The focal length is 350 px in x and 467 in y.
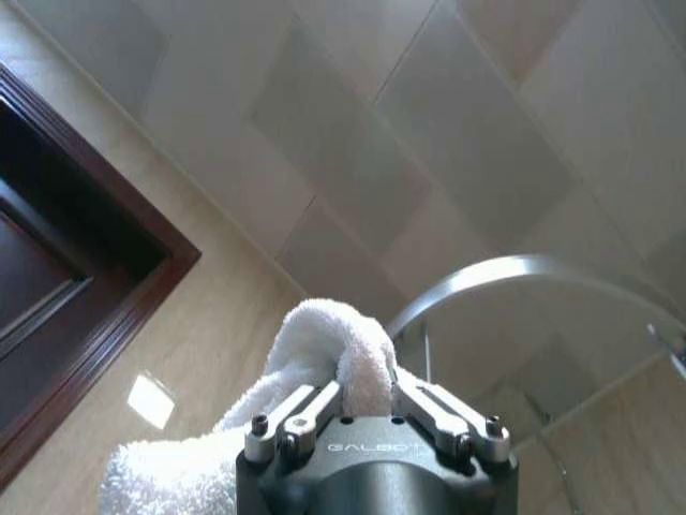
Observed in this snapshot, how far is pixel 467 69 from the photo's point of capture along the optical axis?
0.96 m

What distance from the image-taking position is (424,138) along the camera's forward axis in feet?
3.44

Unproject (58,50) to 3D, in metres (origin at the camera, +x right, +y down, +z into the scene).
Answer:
(-0.978, -0.532, 1.166)

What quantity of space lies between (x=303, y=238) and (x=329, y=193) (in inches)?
6.66

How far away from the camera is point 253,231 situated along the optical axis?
1287 millimetres

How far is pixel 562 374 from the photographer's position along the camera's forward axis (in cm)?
125.4

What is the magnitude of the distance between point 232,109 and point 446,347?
0.97 metres

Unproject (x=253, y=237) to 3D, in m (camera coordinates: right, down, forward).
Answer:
(-0.350, -0.066, 1.298)

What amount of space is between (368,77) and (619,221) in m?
0.82

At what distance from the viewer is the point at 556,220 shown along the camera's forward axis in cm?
106.5

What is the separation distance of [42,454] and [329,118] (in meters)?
0.92

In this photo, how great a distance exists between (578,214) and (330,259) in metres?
0.80

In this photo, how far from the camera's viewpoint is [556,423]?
1.32 m

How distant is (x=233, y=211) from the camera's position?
1.27 metres

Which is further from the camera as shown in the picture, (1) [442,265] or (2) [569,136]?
(1) [442,265]

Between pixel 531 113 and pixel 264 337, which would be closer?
pixel 531 113

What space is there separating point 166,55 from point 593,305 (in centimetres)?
153.3

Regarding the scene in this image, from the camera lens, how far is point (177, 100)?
1.16 metres

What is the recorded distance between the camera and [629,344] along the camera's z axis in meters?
1.18

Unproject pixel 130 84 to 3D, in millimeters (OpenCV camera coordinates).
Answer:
(-736, -449, 1167)

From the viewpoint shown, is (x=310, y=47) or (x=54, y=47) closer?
(x=310, y=47)
